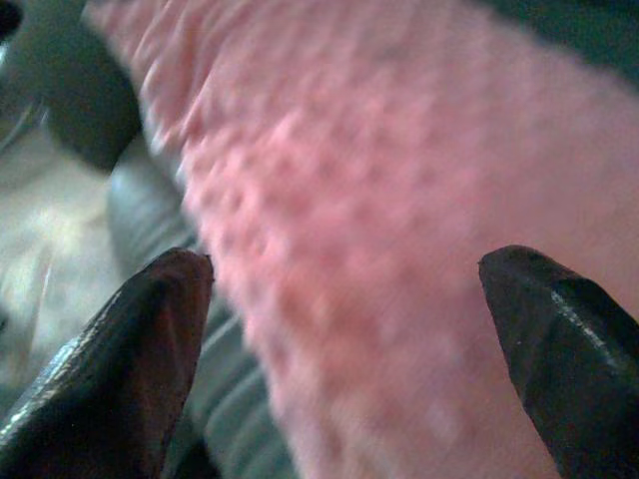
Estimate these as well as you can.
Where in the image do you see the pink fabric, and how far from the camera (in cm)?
column 380, row 201, 12.8 cm

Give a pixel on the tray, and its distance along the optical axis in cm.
no tray in view

